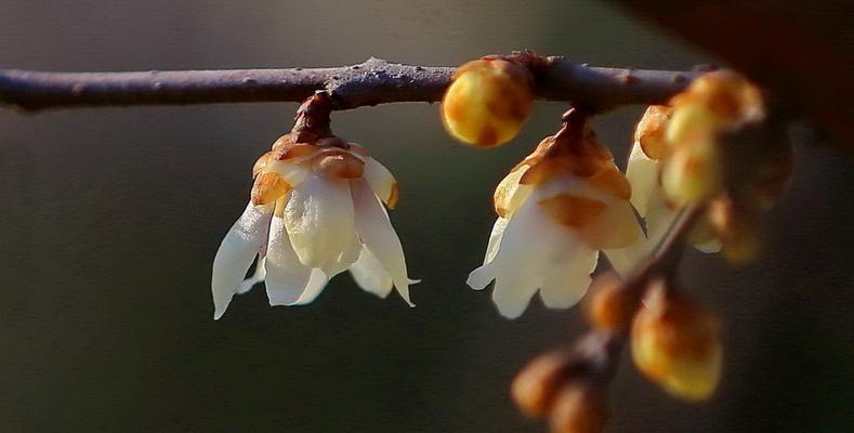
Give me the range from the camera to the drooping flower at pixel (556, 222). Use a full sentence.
In camera coordinates, the drooping flower at pixel (556, 222) has a depth of 12.7 cm.
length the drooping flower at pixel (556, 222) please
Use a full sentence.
At full length, the drooping flower at pixel (556, 222) measures close to 1.8 cm.
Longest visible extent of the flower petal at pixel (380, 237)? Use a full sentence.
End to end, the flower petal at pixel (380, 237) spans about 1.3 cm.
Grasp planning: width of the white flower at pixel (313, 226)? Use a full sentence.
The span of the white flower at pixel (313, 226) from edge to edge is 1.9 cm.
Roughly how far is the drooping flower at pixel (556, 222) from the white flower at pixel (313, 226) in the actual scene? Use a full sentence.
As the crow flies, the drooping flower at pixel (556, 222) to the white flower at pixel (313, 226) is 2.3 cm.
